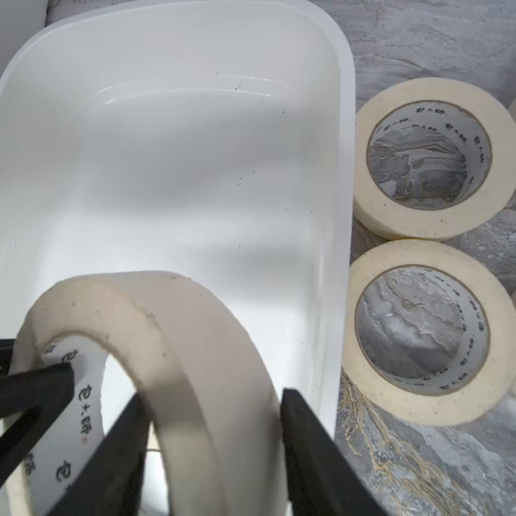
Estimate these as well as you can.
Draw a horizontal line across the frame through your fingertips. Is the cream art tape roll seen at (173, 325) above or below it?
above
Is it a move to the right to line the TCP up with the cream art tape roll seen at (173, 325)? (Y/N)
N
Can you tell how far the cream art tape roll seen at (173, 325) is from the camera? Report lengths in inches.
3 in
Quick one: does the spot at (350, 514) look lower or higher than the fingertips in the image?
lower
